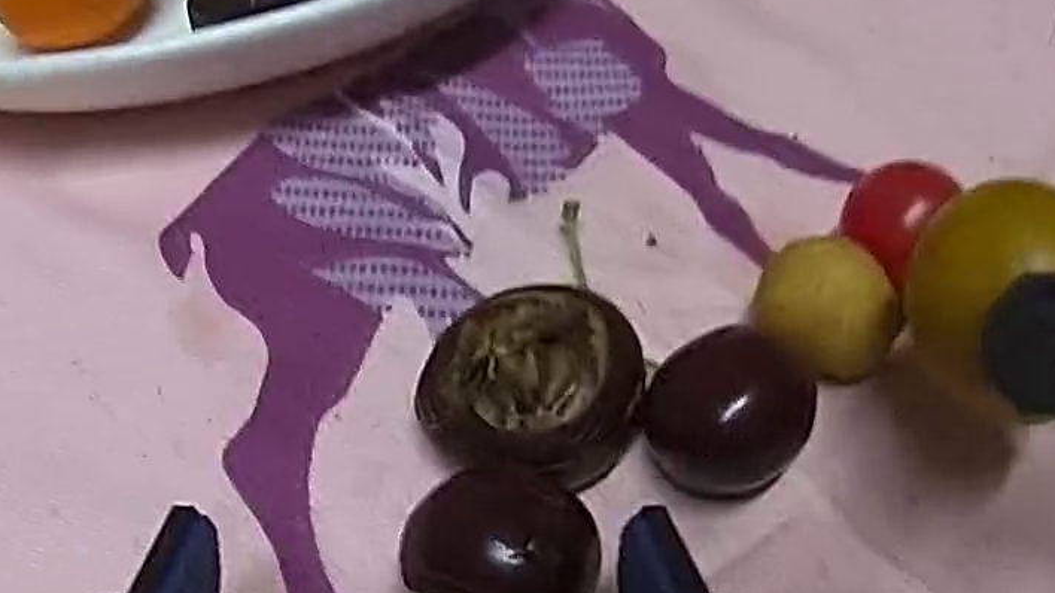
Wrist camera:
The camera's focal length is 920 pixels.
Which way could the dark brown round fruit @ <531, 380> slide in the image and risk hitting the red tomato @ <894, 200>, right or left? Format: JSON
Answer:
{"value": "right"}
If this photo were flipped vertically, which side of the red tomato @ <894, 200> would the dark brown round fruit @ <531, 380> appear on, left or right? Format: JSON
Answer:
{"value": "left"}
